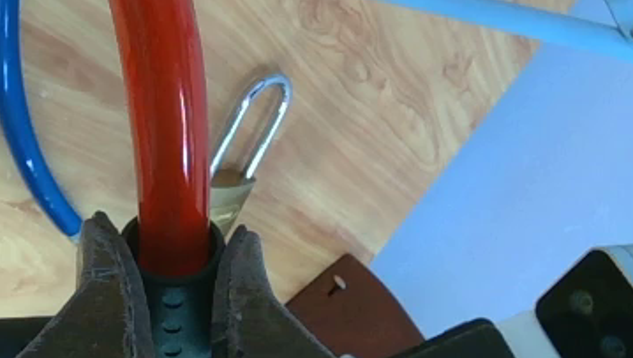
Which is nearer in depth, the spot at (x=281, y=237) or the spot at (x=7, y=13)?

the spot at (x=7, y=13)

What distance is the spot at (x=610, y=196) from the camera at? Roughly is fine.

32 inches

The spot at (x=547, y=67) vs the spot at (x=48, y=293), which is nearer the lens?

the spot at (x=48, y=293)

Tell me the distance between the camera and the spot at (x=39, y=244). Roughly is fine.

14 inches

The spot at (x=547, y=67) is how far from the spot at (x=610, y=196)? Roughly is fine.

6 inches

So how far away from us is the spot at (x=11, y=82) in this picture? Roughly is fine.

10 inches

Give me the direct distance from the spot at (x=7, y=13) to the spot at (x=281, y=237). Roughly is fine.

14 inches

